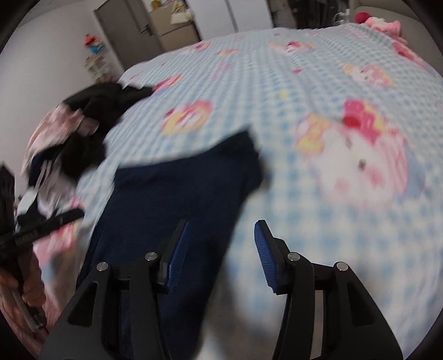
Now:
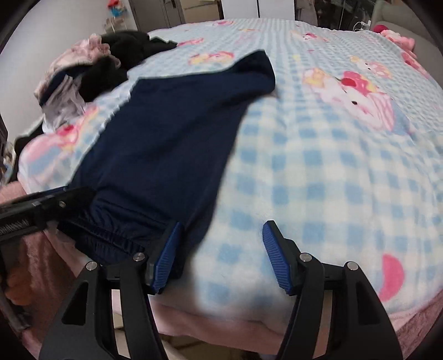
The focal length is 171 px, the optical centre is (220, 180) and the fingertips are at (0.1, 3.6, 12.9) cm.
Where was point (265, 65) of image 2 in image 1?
[249, 148]
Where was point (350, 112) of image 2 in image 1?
[356, 195]
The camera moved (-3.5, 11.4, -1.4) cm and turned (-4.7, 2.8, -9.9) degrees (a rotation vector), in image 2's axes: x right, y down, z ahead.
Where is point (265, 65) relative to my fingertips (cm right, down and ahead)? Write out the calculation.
In image 1: (249, 148)
Lens distortion: too large to triangulate
Depth ≈ 18.1 cm
Right of the camera ≈ 5.9 cm
Down from the camera ≈ -15.1 cm
From the fingertips = (right, down, depth) − fingertips = (5.9, -15.1, 18.1) − (0.1, 3.6, 12.9) = (5.8, -18.7, 5.2) cm
Between the fingers? no
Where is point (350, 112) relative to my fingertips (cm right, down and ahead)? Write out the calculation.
In image 1: (356, 195)
Lens distortion: too large to triangulate
Depth ≈ 15.2 cm
Right of the camera ≈ 15.9 cm
Down from the camera ≈ -8.5 cm
From the fingertips = (right, down, depth) − fingertips = (15.9, -8.5, 15.2) − (0.1, 3.6, 12.9) = (15.8, -12.1, 2.3) cm
Between the fingers? no
